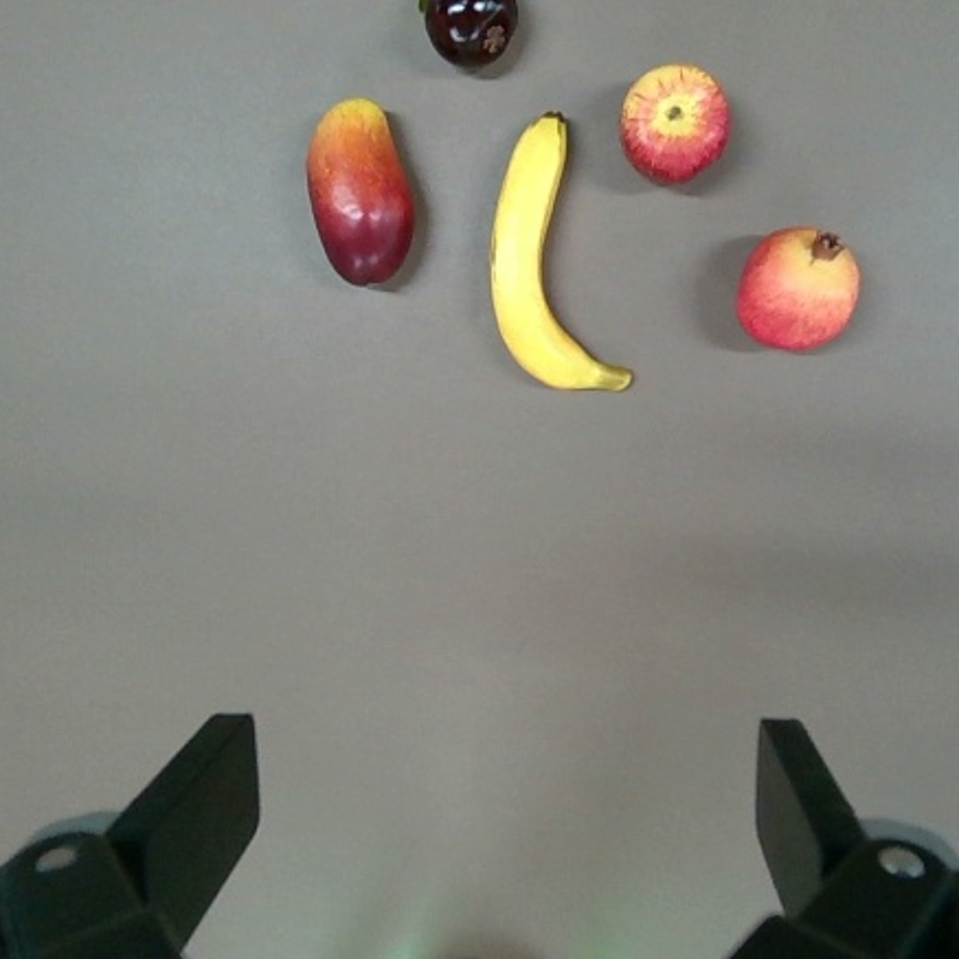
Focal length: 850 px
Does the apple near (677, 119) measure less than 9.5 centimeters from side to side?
Yes
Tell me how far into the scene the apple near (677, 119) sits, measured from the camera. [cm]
About 52.3 centimeters
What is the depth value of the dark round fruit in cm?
About 53.8 centimeters
